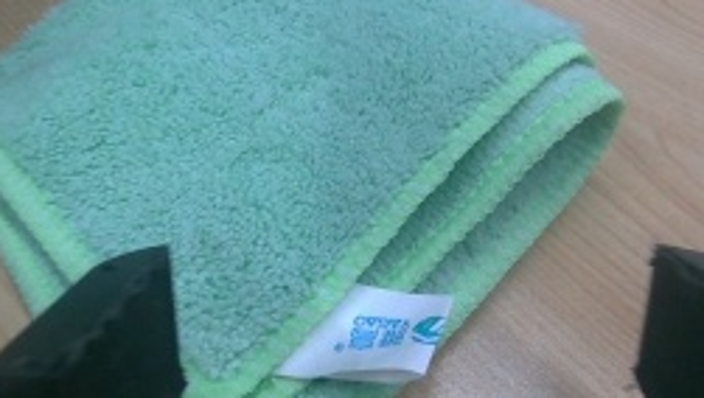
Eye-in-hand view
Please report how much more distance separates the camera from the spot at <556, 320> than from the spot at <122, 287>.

About 5.4 cm further away.

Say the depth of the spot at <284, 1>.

It's about 16.1 cm away.

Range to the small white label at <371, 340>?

I'd estimate 11.3 cm.

